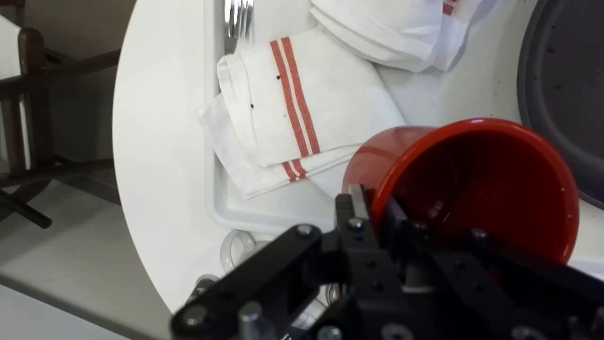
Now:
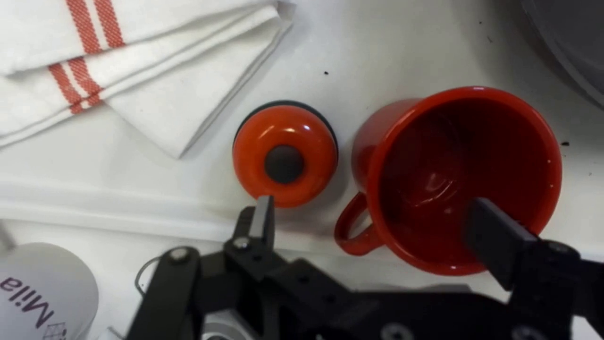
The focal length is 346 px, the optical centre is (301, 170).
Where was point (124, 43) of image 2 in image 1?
[320, 152]
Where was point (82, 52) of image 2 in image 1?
[300, 156]
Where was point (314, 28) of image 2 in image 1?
hidden
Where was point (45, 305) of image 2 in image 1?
hidden
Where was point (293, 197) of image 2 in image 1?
hidden
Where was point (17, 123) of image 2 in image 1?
[263, 187]
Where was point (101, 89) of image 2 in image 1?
[306, 172]
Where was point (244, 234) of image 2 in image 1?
on the gripper
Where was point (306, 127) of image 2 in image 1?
hidden
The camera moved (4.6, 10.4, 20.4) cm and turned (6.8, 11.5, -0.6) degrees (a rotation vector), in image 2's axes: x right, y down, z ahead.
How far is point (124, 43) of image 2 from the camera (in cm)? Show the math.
Match in image 1: (320, 152)
Lens distortion: small
Corrected for the turn = (320, 152) rotated by (-6.8, -11.5, 0.6) degrees = (250, 193)
Shift in y = 193 − 43 = 150 px
Pixels from centre = 193 − 170 = 23 px
Depth = (focal length × move down − pixels from centre × move ahead) / shift = (346 × 10.4 − 23 × 20.4) / 150 = (3598.4 − 469.2) / 150 = 3129.2 / 150 = 20.9 cm
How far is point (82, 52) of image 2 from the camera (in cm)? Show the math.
Match in image 1: (300, 156)
Lens distortion: small
Corrected for the turn = (300, 156) rotated by (-6.8, -11.5, 0.6) degrees = (229, 197)
Shift in x = 229 − 82 = 147 px
Pixels from centre = 229 − 301 = -72 px
Depth = (focal length × move right − pixels from centre × move ahead) / shift = (346 × 4.6 − (-72) × 20.4) / 147 = (1591.6 − (-1468.8)) / 147 = 3060.4 / 147 = 20.8 cm
